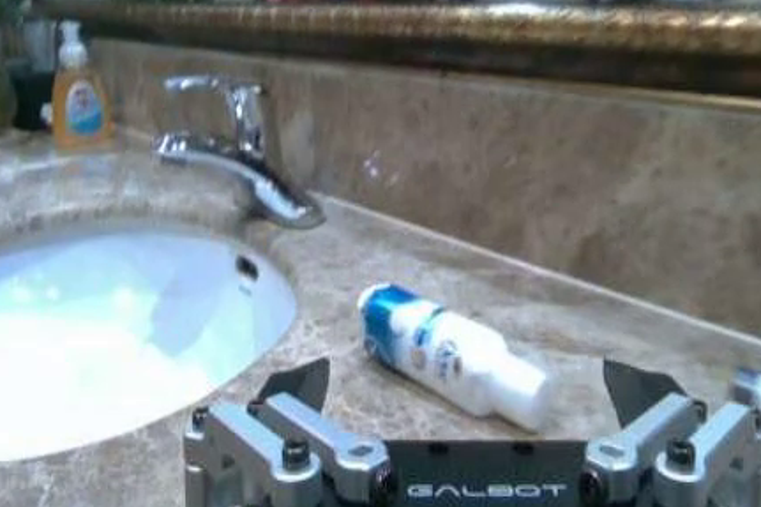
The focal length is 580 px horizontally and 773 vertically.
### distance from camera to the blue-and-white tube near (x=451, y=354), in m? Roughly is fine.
0.36 metres

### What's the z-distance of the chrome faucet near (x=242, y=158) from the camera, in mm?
627 millimetres

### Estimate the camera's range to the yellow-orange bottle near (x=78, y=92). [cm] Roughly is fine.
100 centimetres

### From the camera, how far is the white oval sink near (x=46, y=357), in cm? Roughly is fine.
48 centimetres

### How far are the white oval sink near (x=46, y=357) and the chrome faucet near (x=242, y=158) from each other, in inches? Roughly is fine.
9 inches

